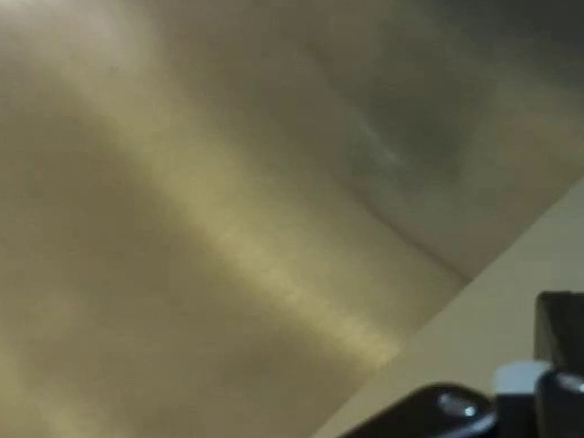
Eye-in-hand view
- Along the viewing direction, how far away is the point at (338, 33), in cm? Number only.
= 31.3
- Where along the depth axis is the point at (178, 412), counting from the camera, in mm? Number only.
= 247
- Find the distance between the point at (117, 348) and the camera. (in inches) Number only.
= 11.0
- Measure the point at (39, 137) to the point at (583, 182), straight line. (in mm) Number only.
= 269
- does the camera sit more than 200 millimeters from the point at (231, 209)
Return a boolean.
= True
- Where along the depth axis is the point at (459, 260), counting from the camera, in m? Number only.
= 0.220
